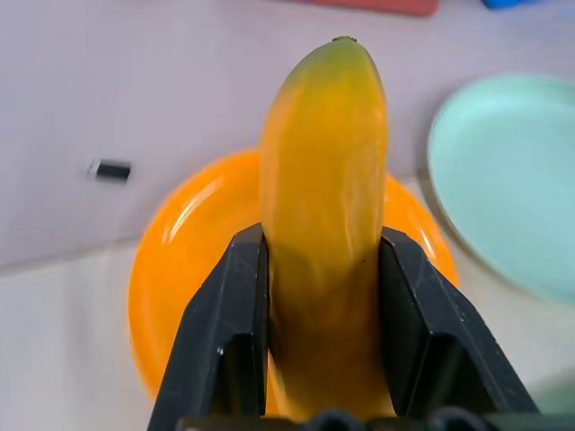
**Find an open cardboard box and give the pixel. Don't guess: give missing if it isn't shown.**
missing

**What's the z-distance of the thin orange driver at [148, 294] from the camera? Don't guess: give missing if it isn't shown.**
missing

